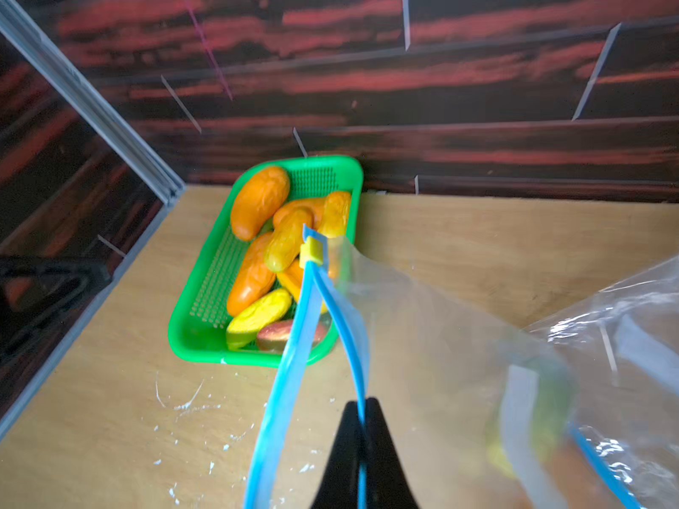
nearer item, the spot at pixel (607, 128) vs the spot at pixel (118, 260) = spot at pixel (607, 128)
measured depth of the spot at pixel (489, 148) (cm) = 45.2
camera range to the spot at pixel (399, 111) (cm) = 44.9
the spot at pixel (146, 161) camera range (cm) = 76.0
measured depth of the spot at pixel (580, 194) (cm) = 46.2
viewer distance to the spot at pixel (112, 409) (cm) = 50.0
